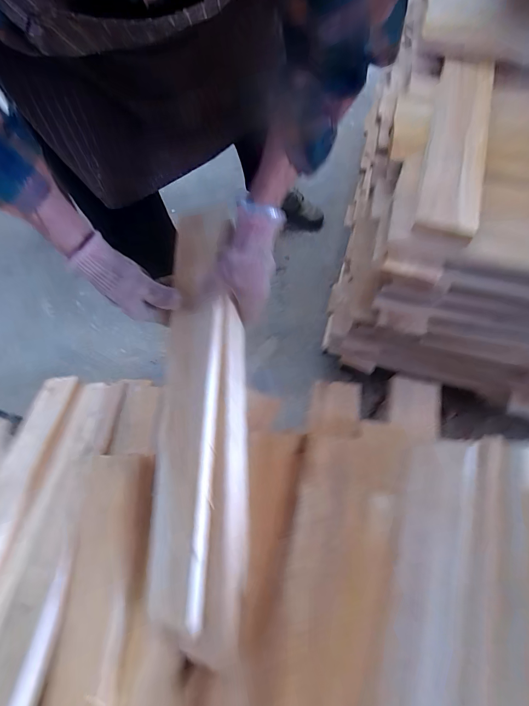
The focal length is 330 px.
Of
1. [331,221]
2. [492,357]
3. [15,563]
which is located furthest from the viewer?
[331,221]

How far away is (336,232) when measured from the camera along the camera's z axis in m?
1.03

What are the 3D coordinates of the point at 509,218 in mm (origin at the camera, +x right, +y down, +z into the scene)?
(345, -189, 472)

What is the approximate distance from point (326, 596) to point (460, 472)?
219mm

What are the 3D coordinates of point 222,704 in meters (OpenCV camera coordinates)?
(-0.050, 0.422, 0.402)

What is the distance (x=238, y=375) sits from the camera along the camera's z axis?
1.442ft

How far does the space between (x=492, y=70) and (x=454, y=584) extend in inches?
27.68

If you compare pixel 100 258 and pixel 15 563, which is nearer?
pixel 100 258

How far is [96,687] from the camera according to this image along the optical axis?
0.40 m

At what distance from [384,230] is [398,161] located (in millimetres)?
111

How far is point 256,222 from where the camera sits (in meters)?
0.39

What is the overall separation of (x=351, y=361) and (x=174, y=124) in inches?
21.47

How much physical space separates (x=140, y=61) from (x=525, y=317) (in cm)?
62.3

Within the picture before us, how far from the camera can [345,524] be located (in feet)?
1.38

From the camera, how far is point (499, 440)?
1.305 ft

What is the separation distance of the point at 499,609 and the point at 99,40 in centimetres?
61.7

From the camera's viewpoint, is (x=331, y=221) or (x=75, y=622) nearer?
(x=75, y=622)

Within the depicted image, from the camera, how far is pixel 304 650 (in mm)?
384

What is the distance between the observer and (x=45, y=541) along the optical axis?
483 millimetres

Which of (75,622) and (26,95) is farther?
(75,622)

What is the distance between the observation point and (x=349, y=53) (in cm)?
28.1

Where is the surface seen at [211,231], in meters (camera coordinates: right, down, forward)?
(-0.069, -0.156, 0.429)

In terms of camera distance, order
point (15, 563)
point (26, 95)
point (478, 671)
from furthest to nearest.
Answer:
point (15, 563) > point (26, 95) > point (478, 671)
